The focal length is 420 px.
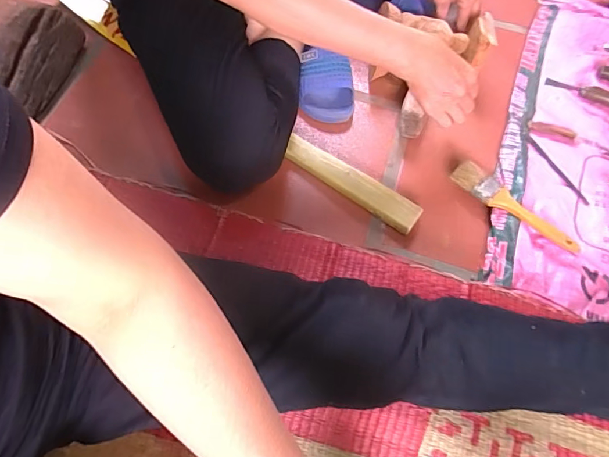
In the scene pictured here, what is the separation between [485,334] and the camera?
42.1 centimetres

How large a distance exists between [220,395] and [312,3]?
1.349 feet

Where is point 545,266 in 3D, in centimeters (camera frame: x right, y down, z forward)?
(30.9, 4.9, 54.4)

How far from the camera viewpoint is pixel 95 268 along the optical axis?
227mm

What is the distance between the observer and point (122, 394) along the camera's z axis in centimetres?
37.5

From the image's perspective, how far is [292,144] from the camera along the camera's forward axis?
60.3 cm

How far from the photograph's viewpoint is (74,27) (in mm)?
651

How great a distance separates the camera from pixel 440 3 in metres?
0.668

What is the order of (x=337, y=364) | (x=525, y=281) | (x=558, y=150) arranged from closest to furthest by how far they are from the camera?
(x=337, y=364) → (x=525, y=281) → (x=558, y=150)

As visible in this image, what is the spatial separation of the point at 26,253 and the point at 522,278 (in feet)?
1.718

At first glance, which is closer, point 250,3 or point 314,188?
point 250,3

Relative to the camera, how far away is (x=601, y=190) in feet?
1.958

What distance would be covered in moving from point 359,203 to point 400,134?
0.141 m

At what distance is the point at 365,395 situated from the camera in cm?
39.6

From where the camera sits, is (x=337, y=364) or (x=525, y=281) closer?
(x=337, y=364)

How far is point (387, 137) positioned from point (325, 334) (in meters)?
0.365

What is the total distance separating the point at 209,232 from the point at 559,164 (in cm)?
50.8

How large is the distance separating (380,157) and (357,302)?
0.289 m

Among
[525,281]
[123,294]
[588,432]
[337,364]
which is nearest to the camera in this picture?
[123,294]

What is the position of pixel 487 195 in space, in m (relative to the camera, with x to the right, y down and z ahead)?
(0.248, -0.045, 0.573)

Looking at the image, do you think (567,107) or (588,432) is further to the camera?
(567,107)

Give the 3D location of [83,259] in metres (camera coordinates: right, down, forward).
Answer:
(-0.115, 0.016, 0.221)

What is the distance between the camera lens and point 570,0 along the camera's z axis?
0.769 m
